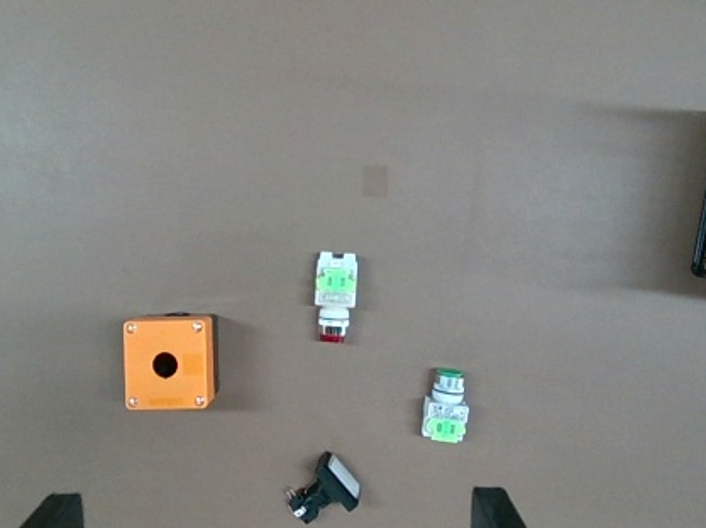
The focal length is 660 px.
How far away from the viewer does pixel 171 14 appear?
0.609 meters

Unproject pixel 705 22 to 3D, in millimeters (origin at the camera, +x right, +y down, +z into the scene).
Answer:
(333, -229, 630)

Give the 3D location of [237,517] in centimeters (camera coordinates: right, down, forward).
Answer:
(-11.1, 24.3, 62.5)

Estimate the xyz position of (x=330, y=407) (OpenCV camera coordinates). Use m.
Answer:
(-0.022, 0.136, 0.626)

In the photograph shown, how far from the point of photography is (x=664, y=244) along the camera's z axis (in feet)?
2.084

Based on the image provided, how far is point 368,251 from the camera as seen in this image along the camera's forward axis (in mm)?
624

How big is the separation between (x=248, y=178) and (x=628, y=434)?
0.438m

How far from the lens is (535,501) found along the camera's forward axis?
0.636 meters

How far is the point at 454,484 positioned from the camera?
0.633 meters

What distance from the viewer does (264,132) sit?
2.023ft

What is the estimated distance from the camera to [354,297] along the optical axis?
23.71 inches

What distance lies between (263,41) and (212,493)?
0.433 meters

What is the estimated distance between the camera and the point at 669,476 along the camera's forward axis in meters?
0.641

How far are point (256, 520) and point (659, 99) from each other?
0.556 m

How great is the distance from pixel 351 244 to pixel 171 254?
0.559 feet

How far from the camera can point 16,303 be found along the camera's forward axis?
0.610m

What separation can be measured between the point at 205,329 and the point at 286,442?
0.477 feet

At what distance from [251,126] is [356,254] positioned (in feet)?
0.515
